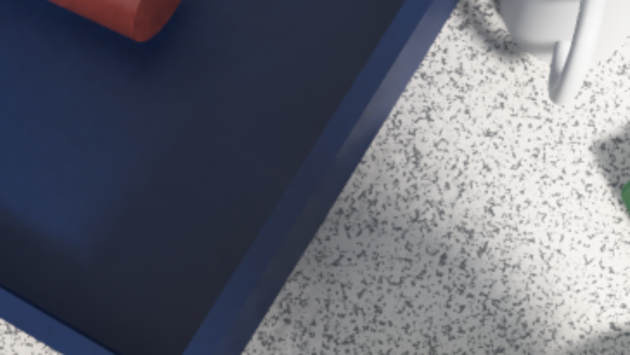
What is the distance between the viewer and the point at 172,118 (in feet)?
1.767

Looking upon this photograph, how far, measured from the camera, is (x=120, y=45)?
0.547 metres

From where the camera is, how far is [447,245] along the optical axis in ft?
1.719

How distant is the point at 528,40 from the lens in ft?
1.746
